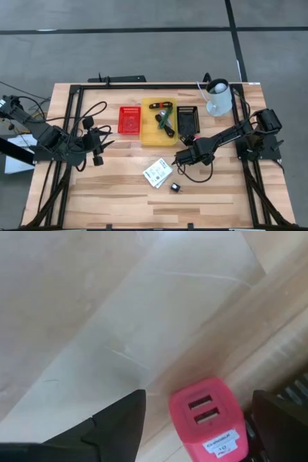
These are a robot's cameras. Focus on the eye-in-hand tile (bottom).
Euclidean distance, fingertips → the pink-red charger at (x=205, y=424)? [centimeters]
1.4
